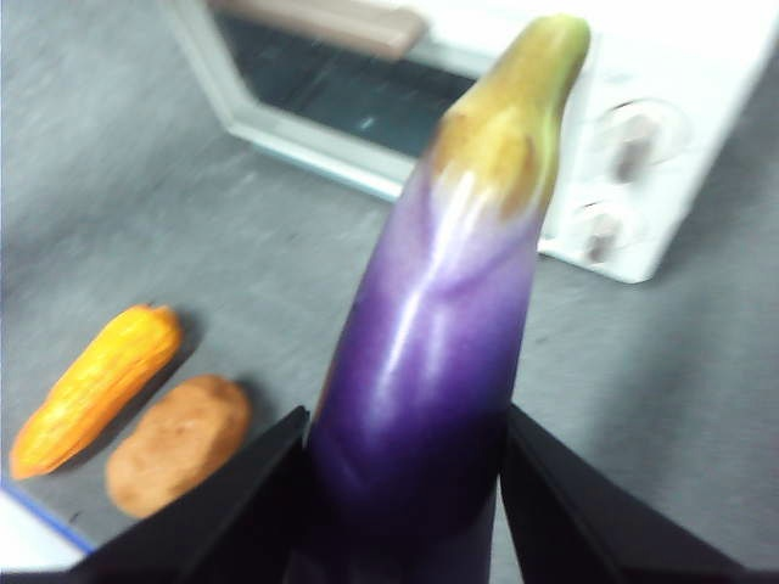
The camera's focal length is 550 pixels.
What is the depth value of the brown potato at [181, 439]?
approximately 0.327 m

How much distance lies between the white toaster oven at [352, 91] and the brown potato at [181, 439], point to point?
approximately 0.327 m

